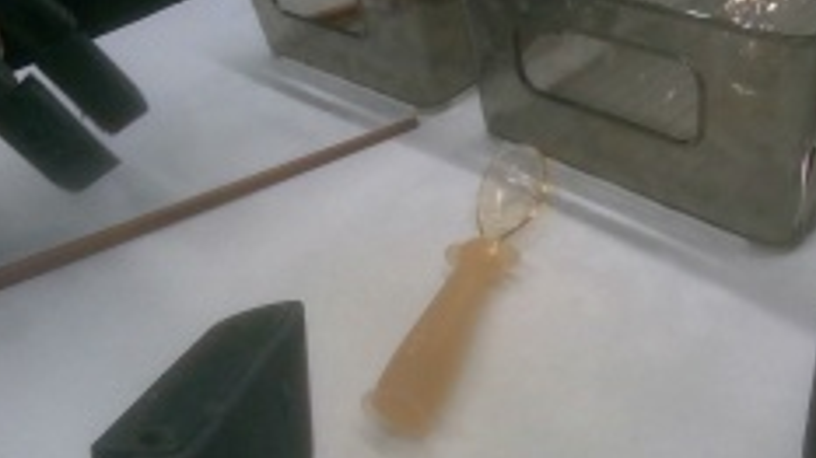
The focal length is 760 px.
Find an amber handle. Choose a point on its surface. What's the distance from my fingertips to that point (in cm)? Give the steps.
Where the fingertips would meet: pixel (549, 341), depth ≈ 11.2 cm
Amber handle: pixel (422, 375), depth ≈ 22.7 cm
Ahead = object depth - fingertip depth = 22.7 - 11.2 = 11.5 cm
Right of the fingertips ≈ -2.9 cm
Down from the fingertips ≈ 1.7 cm
Total distance = √(ahead² + right² + down²) = √(11.5² + (-2.9)² + 1.7²) = 12.0 cm
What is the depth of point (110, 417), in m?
0.248
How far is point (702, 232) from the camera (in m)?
0.270
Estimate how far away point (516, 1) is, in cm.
27.5
